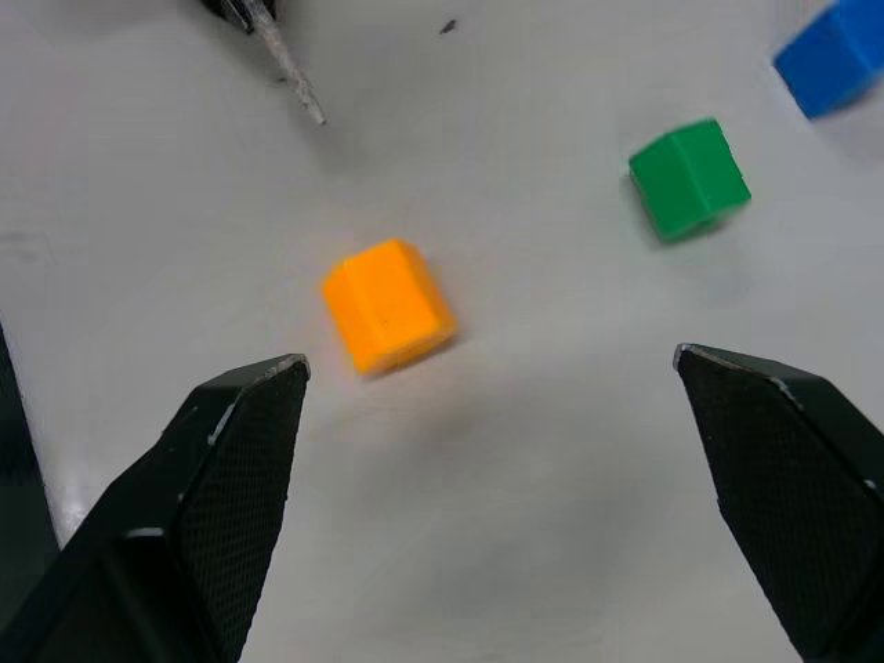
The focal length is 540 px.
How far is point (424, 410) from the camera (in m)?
0.165
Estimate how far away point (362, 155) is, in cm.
18.0
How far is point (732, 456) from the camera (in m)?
0.083
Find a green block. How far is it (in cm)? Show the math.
Position in the image: (685, 173)
Edges: (667, 133), (709, 225)
Apparent size = √((709 − 667)² + (225 − 133)²) = 101 px
True size ≈ 3.1 cm
Depth = focal length × true size ÷ apparent size = 540 × 3.1 ÷ 101 = 16.6 cm
